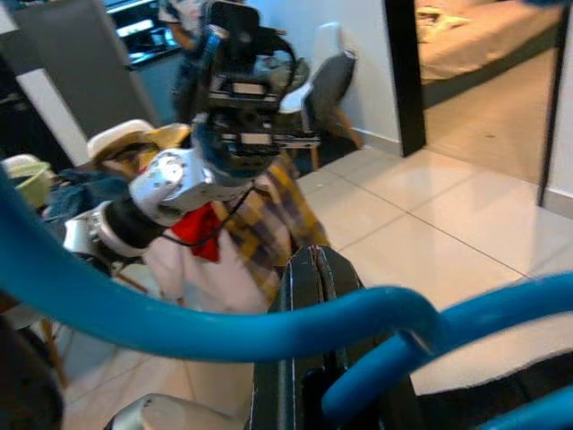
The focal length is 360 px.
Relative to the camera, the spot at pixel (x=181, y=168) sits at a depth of 31.6 centimeters.
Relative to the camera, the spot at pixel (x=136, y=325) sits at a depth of 6.1 centimeters.
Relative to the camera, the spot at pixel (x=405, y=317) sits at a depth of 6.1 centimeters.
